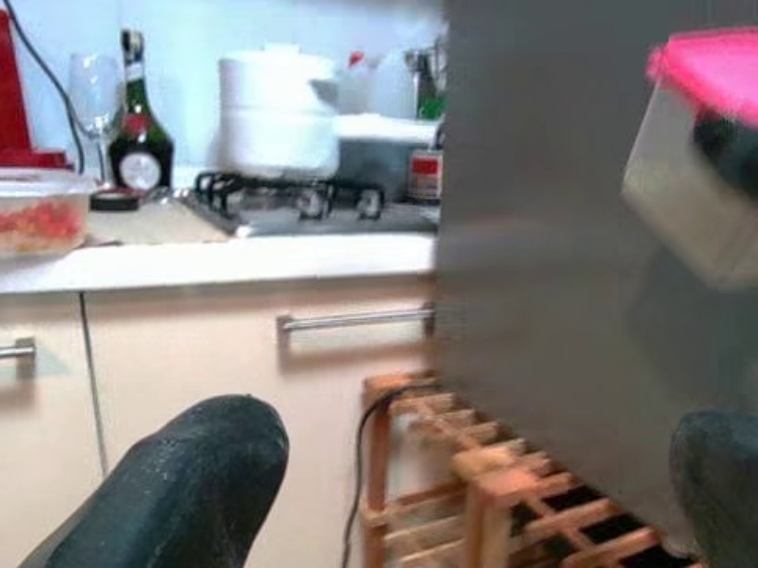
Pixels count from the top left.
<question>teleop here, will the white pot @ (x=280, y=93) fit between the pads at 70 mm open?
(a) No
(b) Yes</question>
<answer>(a) No</answer>
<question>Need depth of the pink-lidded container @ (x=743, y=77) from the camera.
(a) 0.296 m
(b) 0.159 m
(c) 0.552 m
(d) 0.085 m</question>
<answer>(a) 0.296 m</answer>
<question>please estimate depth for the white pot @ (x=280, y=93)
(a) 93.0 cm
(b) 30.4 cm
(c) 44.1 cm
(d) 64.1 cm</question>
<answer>(a) 93.0 cm</answer>
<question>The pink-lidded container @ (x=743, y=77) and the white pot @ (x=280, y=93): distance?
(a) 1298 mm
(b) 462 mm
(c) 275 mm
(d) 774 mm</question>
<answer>(d) 774 mm</answer>
